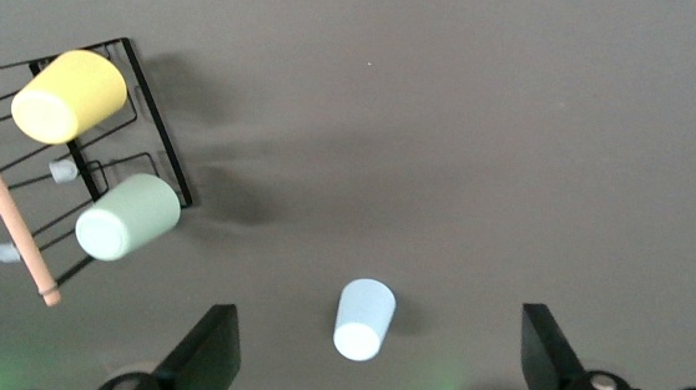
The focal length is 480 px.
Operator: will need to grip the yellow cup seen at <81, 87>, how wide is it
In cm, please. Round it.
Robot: 7
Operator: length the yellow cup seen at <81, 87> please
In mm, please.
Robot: 108
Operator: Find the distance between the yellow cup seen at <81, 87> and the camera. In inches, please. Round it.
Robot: 19
